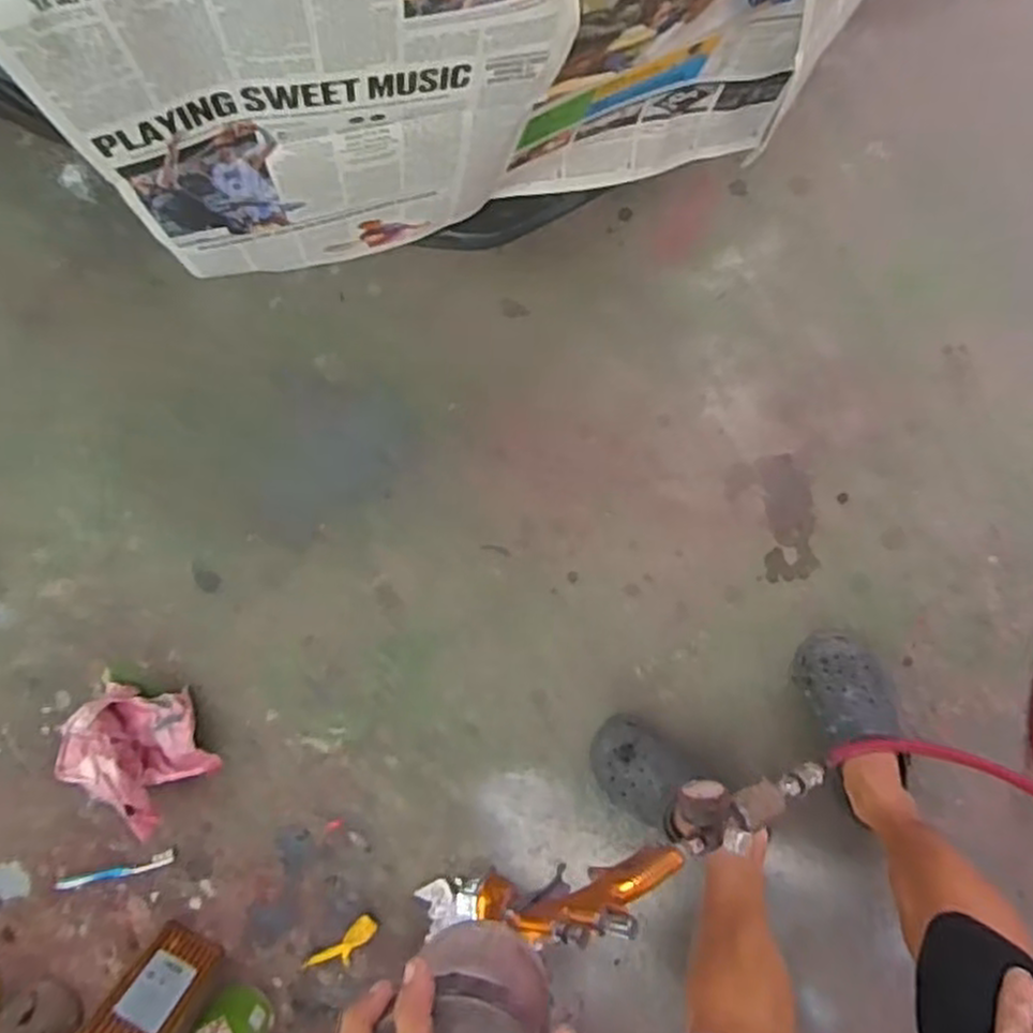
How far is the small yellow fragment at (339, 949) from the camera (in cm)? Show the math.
Opposite edges: (307, 968), (373, 915)
Real size ~ 13.1 cm
Size in pixels = sqrt((373 - 307)**2 + (968 - 915)**2) = 85 px
Focal length ~ 790 px
Depth = focal length * real size / size in pixels = 790 * 13.1 / 85 = 121.8 cm
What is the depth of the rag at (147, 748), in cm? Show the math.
Opposite edges: (187, 688), (90, 798)
Real size ~ 21.8 cm
Size in pixels = sqrt((187 - 90)**2 + (798 - 688)**2) = 147 px
Depth = focal length * real size / size in pixels = 790 * 21.8 / 147 = 117.2 cm
